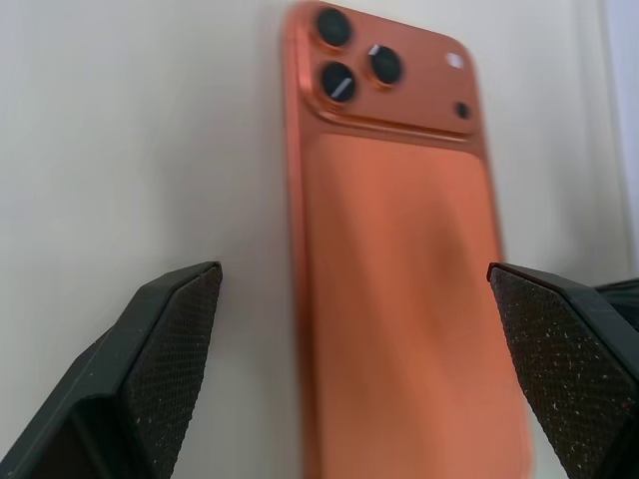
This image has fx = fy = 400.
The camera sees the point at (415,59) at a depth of 123mm.
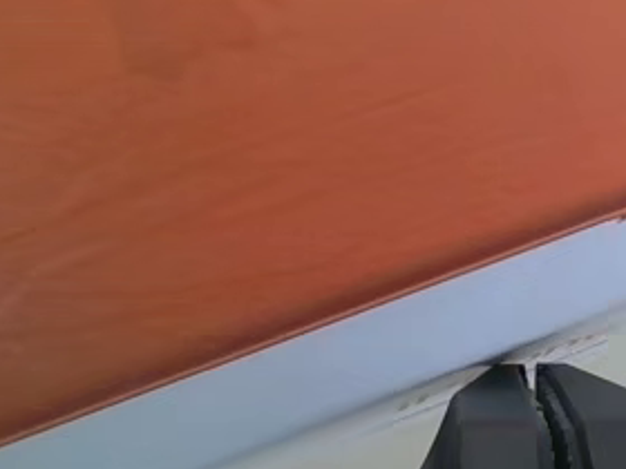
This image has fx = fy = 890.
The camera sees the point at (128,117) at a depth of 99mm.
